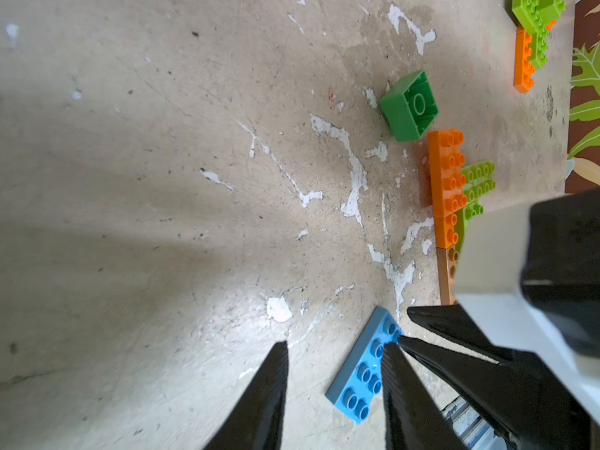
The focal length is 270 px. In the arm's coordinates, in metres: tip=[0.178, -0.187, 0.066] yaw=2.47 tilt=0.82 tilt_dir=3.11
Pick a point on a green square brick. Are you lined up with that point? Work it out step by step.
Green square brick: pixel (409, 104)
Where the gripper would land if lowered straight down: (266, 310)
Offset right in the picture: about 0.092 m
Offset up in the picture: about 0.113 m
Picture right, in the arm's axes = (cos(yaw), sin(yaw)) = (cos(2.47), sin(2.47)) = (-0.783, 0.622)
Picture up, in the arm's axes = (-sin(yaw), cos(yaw)) = (-0.622, -0.783)
Move = offset right * picture right + offset up * picture up = 0.092 * (-0.783, 0.622) + 0.113 * (-0.622, -0.783) = (-0.142, -0.031) m
Target = tip + move = (0.178, -0.187) + (-0.142, -0.031) = (0.036, -0.218) m
Length of the move = sqrt((-0.142)^2 + (-0.031)^2) = 0.145 m
Lined up (within 0.02 m)? 0.145 >= 0.02, so no
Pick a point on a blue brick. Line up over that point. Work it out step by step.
Blue brick: pixel (355, 386)
Where the gripper would land if lowered straight down: (266, 310)
Offset right in the picture: about 0.056 m
Offset up in the picture: about -0.058 m
Picture right, in the arm's axes = (cos(yaw), sin(yaw)) = (cos(2.47), sin(2.47)) = (-0.783, 0.622)
Picture up, in the arm's axes = (-sin(yaw), cos(yaw)) = (-0.622, -0.783)
Move = offset right * picture right + offset up * picture up = 0.056 * (-0.783, 0.622) + (-0.058) * (-0.622, -0.783) = (-0.008, 0.080) m
Target = tip + move = (0.178, -0.187) + (-0.008, 0.080) = (0.170, -0.107) m
Length of the move = sqrt((-0.008)^2 + 0.080^2) = 0.080 m
Lined up before moving (within 0.02 m)? 0.080 >= 0.02, so no
